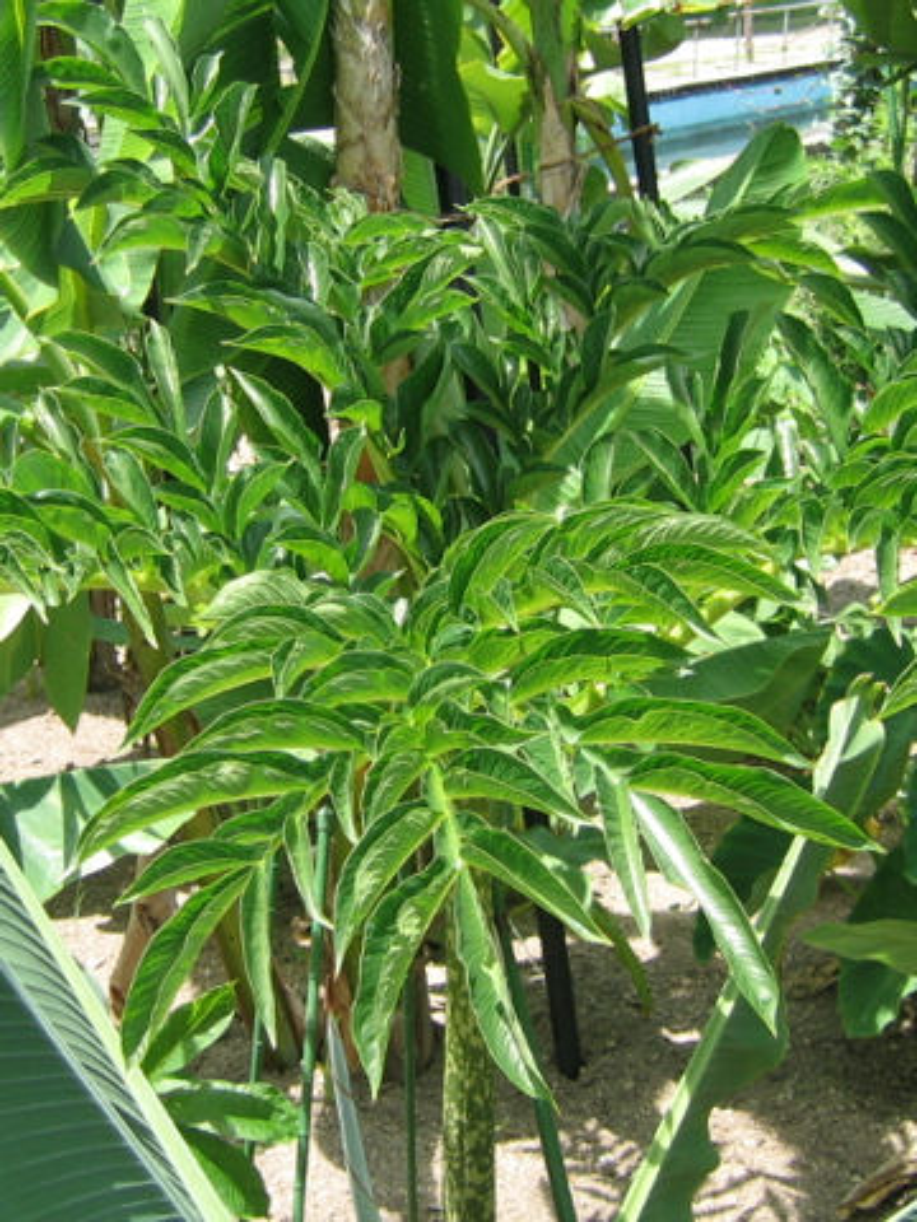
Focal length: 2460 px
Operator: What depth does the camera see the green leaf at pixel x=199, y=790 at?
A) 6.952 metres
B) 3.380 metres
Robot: B) 3.380 metres
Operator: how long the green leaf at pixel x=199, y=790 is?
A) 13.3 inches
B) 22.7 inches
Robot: A) 13.3 inches
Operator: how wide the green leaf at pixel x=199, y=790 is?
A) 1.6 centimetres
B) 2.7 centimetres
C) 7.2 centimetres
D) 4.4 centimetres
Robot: C) 7.2 centimetres
